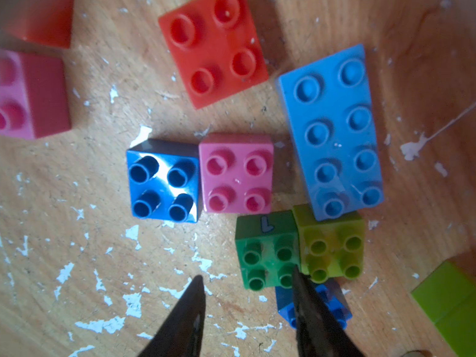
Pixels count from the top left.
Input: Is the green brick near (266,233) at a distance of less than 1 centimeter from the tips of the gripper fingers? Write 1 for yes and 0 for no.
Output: 0
